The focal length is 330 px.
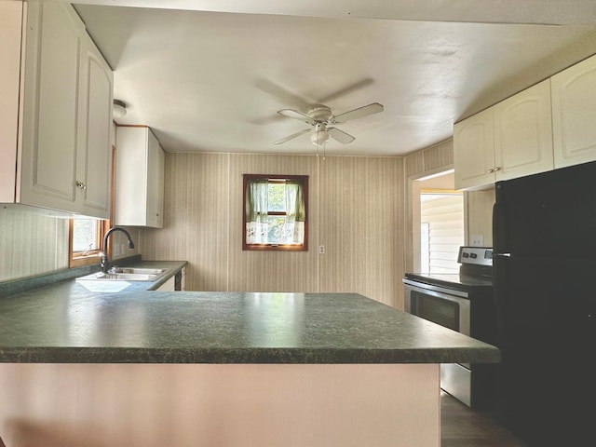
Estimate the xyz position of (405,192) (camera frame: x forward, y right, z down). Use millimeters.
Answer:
(4148, 1365, -396)

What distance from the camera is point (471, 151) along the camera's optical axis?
107 inches

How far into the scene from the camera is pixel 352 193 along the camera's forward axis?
4133 millimetres

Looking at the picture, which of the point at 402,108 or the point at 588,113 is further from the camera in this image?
the point at 402,108

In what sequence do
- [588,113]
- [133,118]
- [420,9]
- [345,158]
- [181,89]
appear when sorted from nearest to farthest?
[420,9] < [588,113] < [181,89] < [133,118] < [345,158]

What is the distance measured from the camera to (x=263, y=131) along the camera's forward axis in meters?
3.11

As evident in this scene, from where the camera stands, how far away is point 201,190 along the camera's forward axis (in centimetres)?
391

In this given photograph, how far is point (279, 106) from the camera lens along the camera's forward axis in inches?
97.7

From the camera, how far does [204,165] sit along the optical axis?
12.9 feet

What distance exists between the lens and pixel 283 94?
2.28 m

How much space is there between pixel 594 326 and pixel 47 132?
2.49 m

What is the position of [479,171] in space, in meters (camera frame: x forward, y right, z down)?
(2.62, 1.45, -0.41)

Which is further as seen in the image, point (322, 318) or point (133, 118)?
point (133, 118)

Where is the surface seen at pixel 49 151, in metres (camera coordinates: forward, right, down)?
(1.25, -0.95, -0.28)

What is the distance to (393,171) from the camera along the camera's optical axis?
4.20 meters

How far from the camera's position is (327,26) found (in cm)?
153

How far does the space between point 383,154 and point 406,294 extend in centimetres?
182

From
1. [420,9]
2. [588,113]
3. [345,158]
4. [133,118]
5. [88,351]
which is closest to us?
[88,351]

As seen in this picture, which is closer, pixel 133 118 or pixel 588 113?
pixel 588 113

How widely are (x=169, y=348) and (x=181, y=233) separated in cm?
322

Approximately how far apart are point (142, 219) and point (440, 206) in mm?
4343

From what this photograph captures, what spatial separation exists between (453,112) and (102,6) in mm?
2429

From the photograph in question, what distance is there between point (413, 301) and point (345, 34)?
7.30 ft
